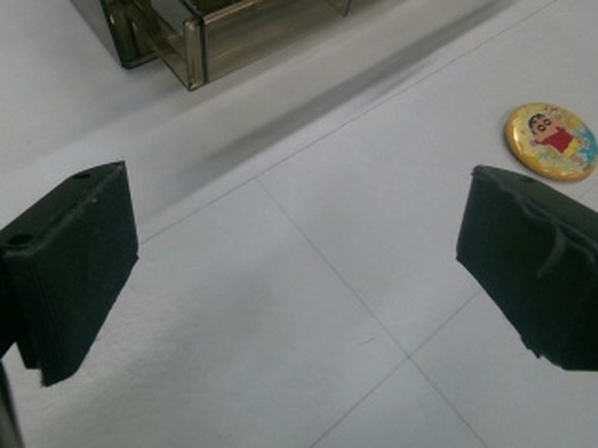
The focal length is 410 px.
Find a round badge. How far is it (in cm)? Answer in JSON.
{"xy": [550, 137], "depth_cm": 18.7}
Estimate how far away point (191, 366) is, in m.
0.135
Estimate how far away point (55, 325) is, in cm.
6.9
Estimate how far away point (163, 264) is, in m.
0.151
